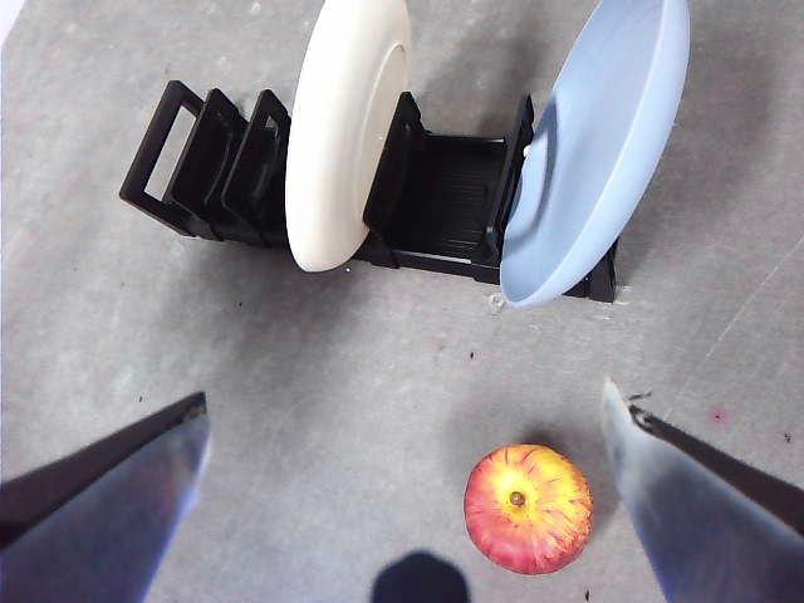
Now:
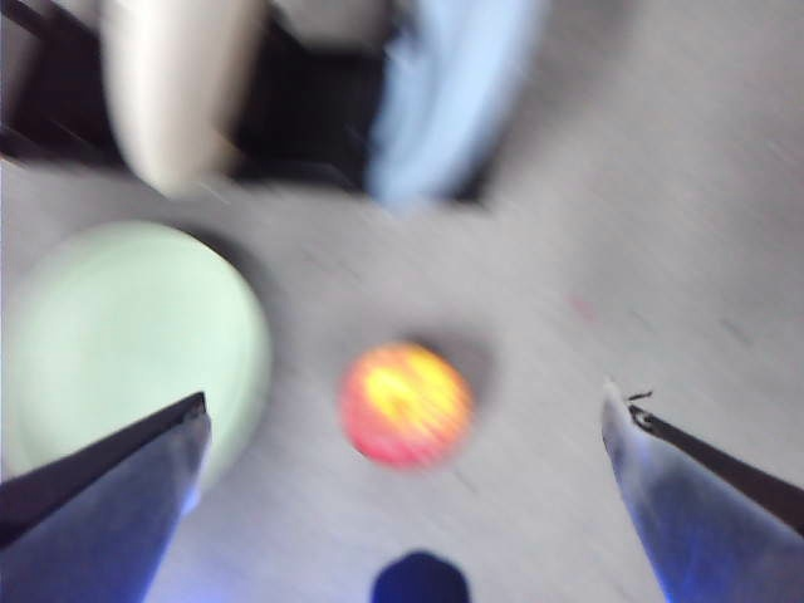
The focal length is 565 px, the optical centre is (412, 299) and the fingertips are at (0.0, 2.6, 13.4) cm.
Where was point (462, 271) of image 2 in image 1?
[589, 369]
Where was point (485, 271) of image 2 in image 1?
[613, 370]
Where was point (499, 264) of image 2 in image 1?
[627, 363]
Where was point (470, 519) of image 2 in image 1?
out of view
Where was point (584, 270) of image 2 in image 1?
[721, 377]
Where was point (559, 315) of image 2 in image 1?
[692, 423]
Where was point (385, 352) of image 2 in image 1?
[506, 445]
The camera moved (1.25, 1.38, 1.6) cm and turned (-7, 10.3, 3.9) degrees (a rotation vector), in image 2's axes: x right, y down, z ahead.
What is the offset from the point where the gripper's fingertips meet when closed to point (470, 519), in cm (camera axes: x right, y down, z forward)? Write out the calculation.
In image 1: out of view, so can't triangulate
Depth: about 34.9 cm
Right of the camera = (x - centre x) * depth / focal length = (470 - 412) * 34.9 / 565 = 3.6 cm
Down from the camera = (y - centre y) * depth / focal length = (519 - 299) * 34.9 / 565 = 13.6 cm
Offset = (right, down, depth) - fingertips = (3.6, 13.6, 34.9) - (0.0, 2.6, 13.4) = (3.6, 11.0, 21.5) cm
Between the fingers? no
